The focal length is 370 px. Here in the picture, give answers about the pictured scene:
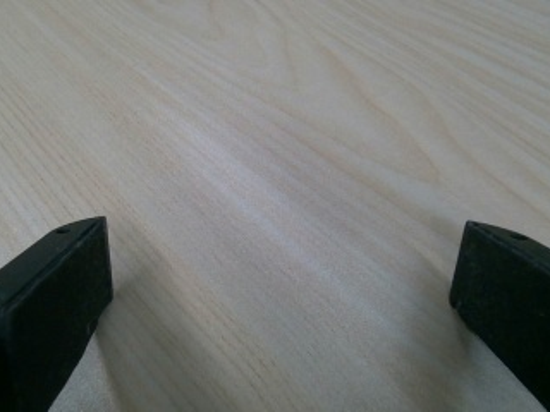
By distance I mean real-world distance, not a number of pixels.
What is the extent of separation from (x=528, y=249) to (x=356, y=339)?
0.044m

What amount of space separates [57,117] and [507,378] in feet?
0.497

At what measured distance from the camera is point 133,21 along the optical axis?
0.475 ft

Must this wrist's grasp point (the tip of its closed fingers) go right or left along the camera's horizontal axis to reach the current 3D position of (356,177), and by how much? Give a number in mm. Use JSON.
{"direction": "right", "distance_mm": 26}

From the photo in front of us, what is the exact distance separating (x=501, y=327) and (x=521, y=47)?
0.125 m

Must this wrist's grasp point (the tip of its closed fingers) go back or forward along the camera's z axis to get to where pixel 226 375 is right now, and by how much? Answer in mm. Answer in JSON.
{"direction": "back", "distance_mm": 22}

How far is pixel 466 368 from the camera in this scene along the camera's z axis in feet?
0.315

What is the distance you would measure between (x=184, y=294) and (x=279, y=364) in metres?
0.030

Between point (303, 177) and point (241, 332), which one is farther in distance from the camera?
point (303, 177)

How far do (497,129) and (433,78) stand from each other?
0.029m

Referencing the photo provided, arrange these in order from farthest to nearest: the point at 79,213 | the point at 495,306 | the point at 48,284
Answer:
1. the point at 79,213
2. the point at 495,306
3. the point at 48,284

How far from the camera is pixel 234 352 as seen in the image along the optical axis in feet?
0.305

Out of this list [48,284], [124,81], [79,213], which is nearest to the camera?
[48,284]

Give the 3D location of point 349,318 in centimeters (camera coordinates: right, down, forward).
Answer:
(1.9, 2.9, 9.9)

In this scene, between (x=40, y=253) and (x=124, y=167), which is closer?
(x=40, y=253)

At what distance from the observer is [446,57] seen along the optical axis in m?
0.148

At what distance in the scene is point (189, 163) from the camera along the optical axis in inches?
4.60

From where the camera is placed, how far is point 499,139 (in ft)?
0.428

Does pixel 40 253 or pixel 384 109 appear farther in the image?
pixel 384 109

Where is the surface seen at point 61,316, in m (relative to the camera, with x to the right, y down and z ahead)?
(-0.036, 0.019, 0.060)

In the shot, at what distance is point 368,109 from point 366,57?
0.025m

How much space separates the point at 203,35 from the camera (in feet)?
0.472

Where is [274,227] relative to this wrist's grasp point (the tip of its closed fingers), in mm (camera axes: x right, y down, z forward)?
(0, 0, -3)

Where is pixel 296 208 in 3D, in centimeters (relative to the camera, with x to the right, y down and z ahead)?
(0.6, 0.1, 11.3)

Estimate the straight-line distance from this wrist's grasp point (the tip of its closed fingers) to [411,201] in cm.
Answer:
4.3

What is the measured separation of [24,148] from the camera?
0.376 feet

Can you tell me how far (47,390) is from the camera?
5.8 cm
